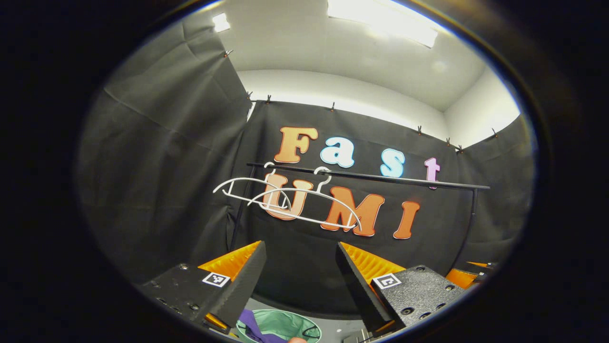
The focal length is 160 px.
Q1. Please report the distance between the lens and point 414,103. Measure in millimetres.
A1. The camera is 1856 millimetres from point 414,103.

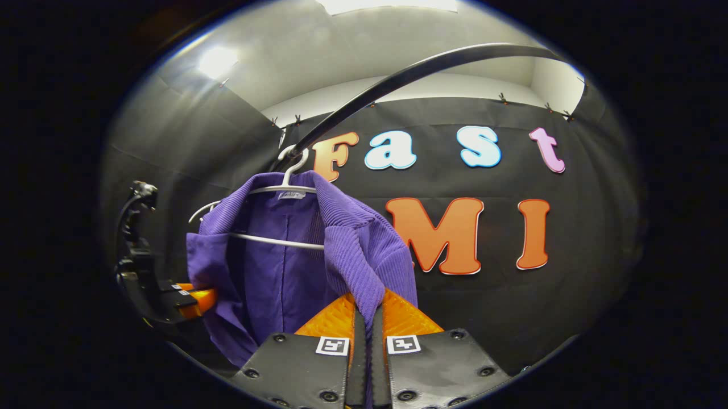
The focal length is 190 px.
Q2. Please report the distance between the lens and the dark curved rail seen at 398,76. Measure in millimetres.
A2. The camera is 132 millimetres from the dark curved rail seen at 398,76.

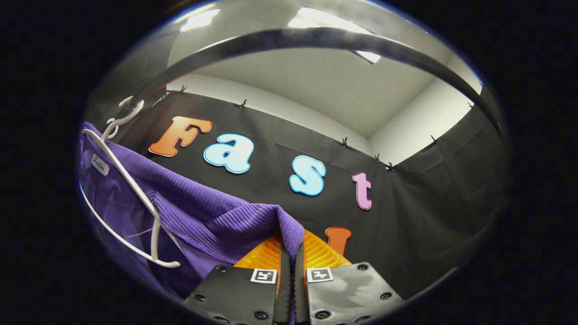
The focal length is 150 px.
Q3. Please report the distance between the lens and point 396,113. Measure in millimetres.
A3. The camera is 848 millimetres from point 396,113.

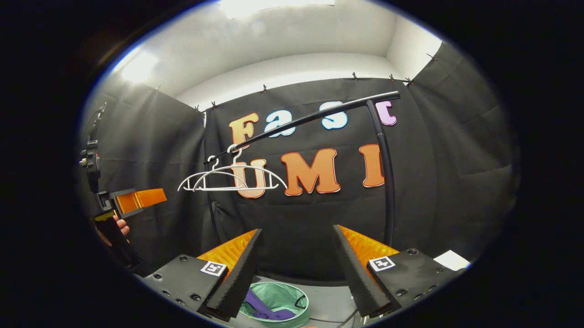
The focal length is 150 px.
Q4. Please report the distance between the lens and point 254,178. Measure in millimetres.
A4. The camera is 1110 millimetres from point 254,178.

